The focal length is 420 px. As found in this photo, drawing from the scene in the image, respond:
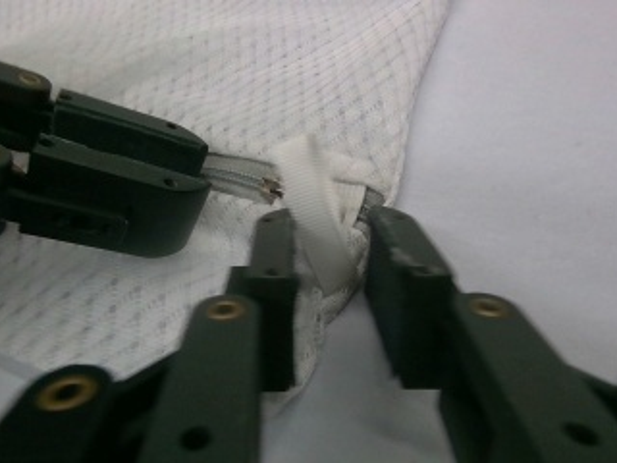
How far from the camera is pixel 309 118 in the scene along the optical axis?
0.476ft

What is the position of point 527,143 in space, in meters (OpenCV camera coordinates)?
(0.068, -0.027, 0.130)

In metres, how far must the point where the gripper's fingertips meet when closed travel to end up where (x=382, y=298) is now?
0.03

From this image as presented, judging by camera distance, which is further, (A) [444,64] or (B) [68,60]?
(B) [68,60]

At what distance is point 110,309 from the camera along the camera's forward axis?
4.94 inches

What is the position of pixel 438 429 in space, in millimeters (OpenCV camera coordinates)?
(30, 46, 96)

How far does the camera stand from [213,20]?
0.19m

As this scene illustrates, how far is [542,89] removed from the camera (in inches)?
5.52

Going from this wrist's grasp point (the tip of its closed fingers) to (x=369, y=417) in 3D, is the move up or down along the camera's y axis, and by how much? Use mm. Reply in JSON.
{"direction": "down", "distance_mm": 36}

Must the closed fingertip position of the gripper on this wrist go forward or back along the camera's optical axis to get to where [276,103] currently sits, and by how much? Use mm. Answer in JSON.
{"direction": "forward", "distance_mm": 40}

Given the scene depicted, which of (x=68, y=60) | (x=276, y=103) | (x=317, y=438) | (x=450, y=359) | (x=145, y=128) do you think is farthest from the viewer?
(x=68, y=60)

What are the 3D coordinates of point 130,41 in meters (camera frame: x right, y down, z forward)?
(-0.080, -0.085, 0.186)

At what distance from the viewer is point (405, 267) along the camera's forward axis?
7.5 cm

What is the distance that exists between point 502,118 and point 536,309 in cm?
6.6

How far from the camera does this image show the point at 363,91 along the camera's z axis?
0.486 ft

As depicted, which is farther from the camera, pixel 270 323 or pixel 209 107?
pixel 209 107

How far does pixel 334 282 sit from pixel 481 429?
0.157 feet

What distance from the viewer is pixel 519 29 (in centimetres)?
15.8

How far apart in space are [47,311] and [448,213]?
12.5 cm

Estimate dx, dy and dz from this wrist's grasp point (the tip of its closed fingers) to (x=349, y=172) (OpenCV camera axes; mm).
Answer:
(4, -26, 13)

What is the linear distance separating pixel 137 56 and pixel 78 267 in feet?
0.32

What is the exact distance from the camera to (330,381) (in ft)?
0.34

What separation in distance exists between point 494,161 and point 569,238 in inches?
1.24

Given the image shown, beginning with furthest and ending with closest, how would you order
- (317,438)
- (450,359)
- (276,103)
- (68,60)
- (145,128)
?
(68,60) > (276,103) > (145,128) > (317,438) > (450,359)

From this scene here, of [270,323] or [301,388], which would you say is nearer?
[270,323]

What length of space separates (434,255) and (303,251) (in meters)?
0.04

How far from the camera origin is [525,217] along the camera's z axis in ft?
0.38
